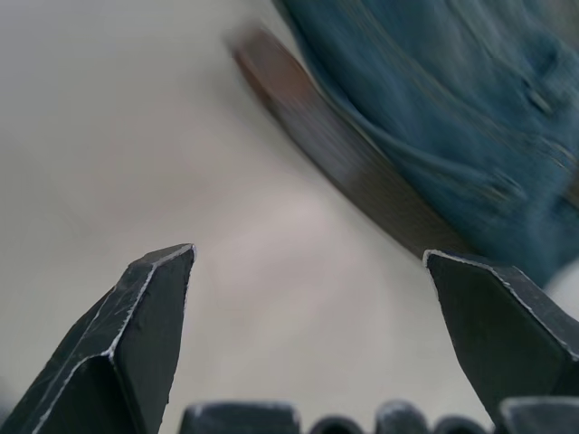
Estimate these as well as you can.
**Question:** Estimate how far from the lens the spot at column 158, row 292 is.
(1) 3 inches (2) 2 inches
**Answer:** 1

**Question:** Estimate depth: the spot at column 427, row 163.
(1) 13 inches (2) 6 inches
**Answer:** 2

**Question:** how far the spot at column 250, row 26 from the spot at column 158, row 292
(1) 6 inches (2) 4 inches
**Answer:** 1

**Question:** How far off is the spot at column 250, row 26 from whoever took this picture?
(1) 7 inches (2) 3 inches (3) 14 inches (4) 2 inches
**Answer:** 1

